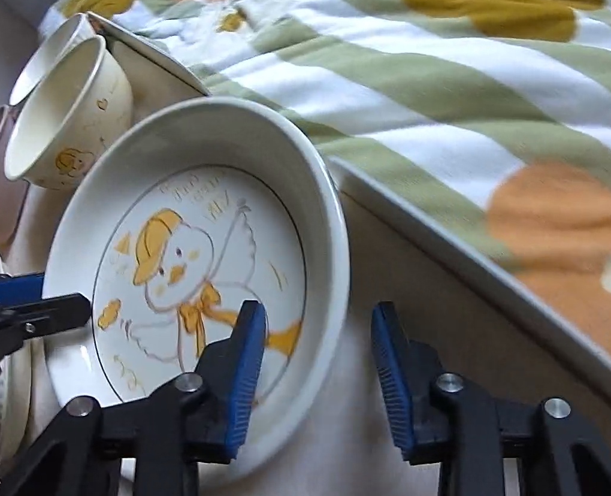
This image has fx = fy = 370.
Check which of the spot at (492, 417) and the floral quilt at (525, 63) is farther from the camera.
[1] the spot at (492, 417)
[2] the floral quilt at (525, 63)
[2] the floral quilt at (525, 63)
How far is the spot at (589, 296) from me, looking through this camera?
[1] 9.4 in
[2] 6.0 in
[1] 9.4 in
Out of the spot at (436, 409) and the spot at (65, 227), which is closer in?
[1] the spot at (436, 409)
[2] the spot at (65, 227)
[1] the spot at (436, 409)
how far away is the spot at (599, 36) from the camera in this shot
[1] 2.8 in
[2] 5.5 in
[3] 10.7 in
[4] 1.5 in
[3] 10.7 in
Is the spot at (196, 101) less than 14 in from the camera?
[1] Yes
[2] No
[1] Yes
